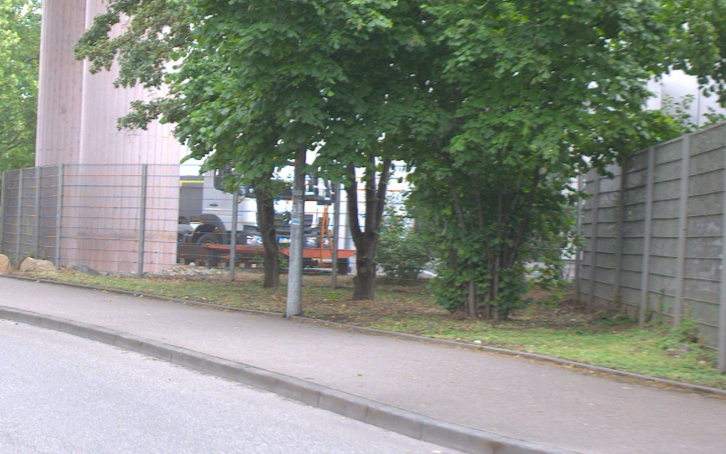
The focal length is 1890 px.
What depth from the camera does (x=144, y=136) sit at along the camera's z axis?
36.7 metres

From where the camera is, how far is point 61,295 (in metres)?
27.9

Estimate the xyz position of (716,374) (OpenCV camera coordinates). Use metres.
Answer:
(3.09, 1.28, 16.68)

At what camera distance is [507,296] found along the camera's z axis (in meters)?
23.5

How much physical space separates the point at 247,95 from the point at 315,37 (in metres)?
3.00

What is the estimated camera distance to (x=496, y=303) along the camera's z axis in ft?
77.2

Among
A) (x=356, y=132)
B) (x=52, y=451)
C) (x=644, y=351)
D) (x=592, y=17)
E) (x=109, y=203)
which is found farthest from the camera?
(x=109, y=203)

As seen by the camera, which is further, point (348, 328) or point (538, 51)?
point (348, 328)

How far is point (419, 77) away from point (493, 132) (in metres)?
1.58

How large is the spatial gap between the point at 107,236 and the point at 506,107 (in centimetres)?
1716

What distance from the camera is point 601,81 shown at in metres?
20.5

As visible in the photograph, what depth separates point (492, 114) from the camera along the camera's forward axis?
21926 millimetres

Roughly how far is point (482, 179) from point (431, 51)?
2.60 m

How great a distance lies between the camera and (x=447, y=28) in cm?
2227

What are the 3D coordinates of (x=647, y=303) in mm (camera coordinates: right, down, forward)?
(3428, 923, 22929)

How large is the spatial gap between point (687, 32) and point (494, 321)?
13.7 ft

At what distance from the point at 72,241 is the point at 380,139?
55.1ft

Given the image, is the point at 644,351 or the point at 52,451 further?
the point at 644,351

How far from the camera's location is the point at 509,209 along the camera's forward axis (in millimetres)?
23754

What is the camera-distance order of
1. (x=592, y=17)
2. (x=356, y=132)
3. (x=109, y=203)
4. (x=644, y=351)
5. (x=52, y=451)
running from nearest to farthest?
(x=52, y=451) < (x=644, y=351) < (x=592, y=17) < (x=356, y=132) < (x=109, y=203)

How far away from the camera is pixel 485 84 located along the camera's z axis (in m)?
22.0

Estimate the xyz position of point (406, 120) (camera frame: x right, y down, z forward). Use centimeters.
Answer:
(49, -121, 2179)

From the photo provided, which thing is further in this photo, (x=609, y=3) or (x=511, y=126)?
(x=609, y=3)
